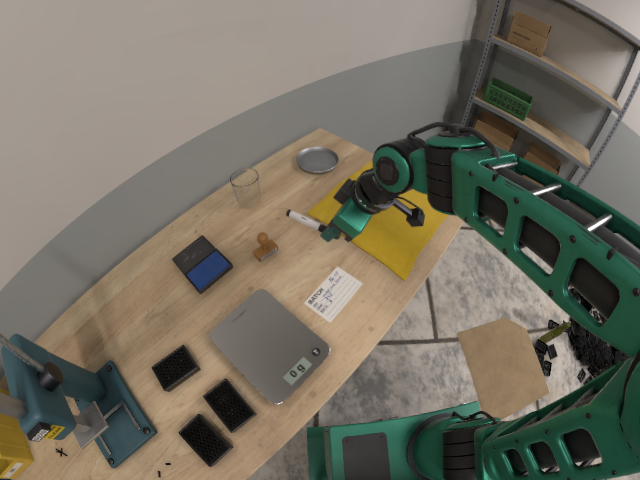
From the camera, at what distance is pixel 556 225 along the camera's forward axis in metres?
0.152

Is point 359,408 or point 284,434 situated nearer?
point 284,434

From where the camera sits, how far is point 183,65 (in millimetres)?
544

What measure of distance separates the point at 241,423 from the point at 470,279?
5.533 ft

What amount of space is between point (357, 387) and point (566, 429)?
1317 mm

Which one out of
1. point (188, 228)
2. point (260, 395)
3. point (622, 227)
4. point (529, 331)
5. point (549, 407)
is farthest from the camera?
point (529, 331)

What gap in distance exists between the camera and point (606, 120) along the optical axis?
55.11 inches

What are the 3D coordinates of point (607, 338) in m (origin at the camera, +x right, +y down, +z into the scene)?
(0.190, 0.065, 0.113)

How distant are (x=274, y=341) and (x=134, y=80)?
0.652m

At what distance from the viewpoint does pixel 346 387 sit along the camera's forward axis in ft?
4.318

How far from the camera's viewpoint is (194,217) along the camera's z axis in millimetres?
789

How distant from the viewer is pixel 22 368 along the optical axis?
23.7 cm

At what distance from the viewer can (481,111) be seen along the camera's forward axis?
2.235 meters

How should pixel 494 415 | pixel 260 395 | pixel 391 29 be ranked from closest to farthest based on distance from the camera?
pixel 260 395 → pixel 391 29 → pixel 494 415

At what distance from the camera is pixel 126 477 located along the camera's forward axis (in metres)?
0.360

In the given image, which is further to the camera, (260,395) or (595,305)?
(260,395)

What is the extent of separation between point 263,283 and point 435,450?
0.543m

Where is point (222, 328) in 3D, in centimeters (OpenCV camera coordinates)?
(-21.1, 19.2, 57.7)

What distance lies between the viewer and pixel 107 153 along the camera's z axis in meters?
0.519

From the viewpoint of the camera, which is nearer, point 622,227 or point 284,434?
point 622,227

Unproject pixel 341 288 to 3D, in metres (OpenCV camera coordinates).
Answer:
(0.050, 0.113, 0.663)

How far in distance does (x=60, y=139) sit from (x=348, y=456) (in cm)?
94.8

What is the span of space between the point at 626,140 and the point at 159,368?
131.29 inches
